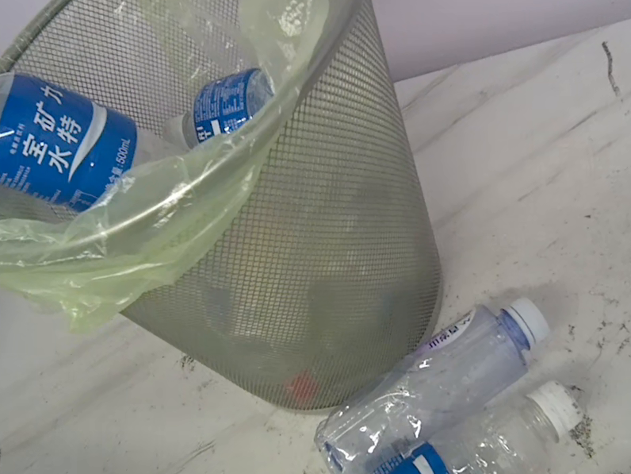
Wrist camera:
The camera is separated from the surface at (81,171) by 31.1 centimeters.
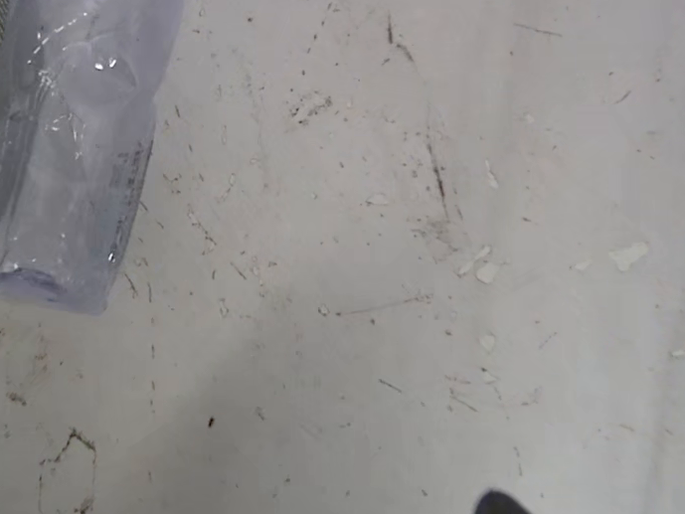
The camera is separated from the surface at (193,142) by 22.8 centimeters.
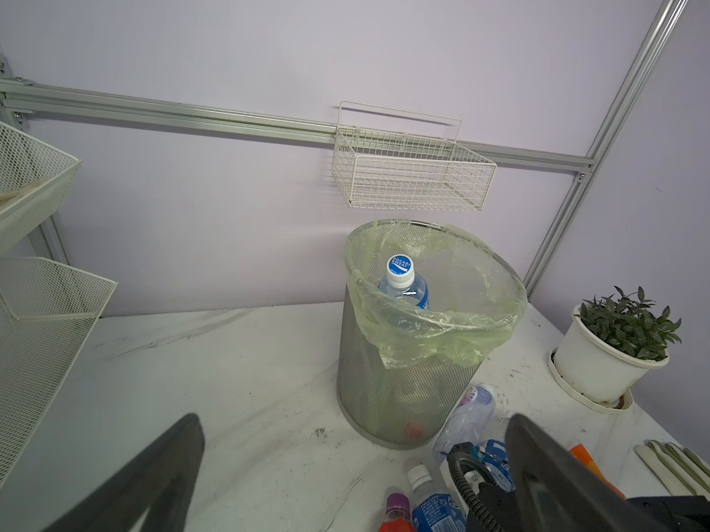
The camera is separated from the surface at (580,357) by 62.6 centimeters.
